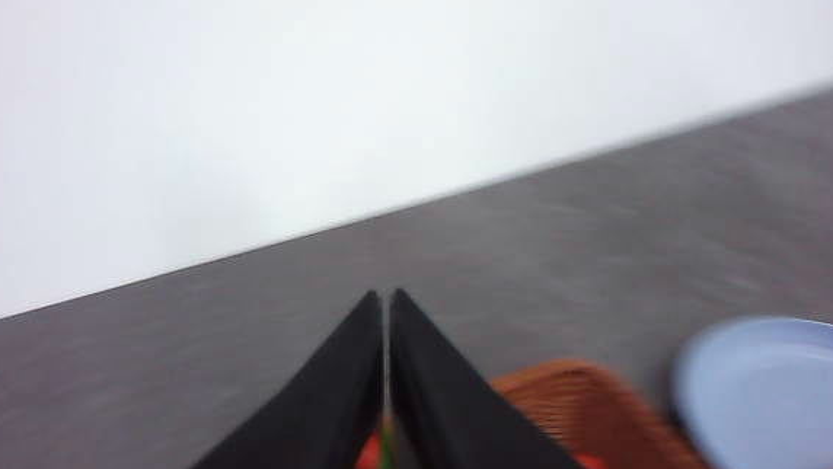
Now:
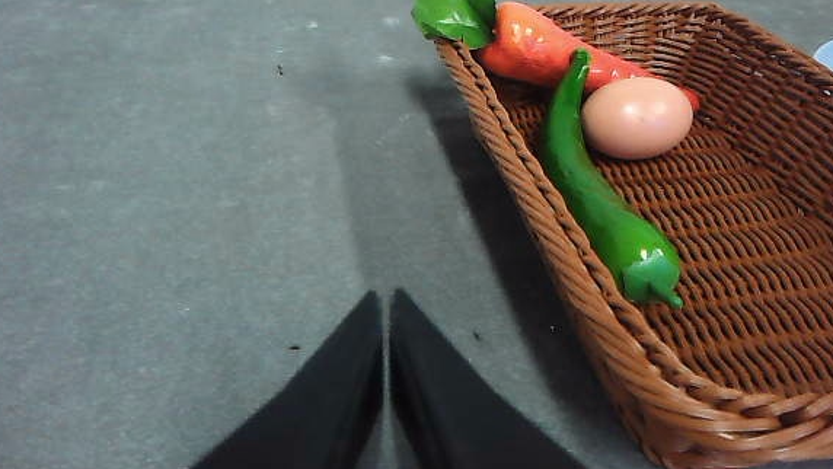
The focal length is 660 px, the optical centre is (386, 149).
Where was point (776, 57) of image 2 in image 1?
[646, 433]
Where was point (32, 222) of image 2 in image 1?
out of view
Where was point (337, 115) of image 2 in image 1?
out of view
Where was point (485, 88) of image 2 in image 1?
out of view
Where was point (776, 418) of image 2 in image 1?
out of view
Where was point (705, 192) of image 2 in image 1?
out of view
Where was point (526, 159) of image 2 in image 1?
out of view
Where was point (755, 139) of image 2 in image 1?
out of view
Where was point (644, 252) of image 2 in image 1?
out of view
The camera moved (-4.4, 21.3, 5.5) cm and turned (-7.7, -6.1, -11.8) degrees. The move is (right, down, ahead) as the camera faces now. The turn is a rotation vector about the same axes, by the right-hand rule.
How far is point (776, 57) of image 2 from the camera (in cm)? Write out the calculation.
Match in image 1: (646, 433)
Lens distortion: small
Corrected for the turn = (646, 433) rotated by (7.7, 6.1, 11.8) degrees = (659, 396)
Disparity in y = 396 - 57 = 339 px
Pixels from centre = 396 - 149 = 247 px
Depth = (focal length × move down - pixels from centre × move ahead) / disparity = (660 × 21.3 - 247 × 5.5) / 339 = (14058 - 1358.5) / 339 = 12699.5 / 339 = 37.5 cm
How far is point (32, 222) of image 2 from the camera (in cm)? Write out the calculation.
Match in image 1: out of view, so can't triangulate
Depth ≈ 33.4 cm
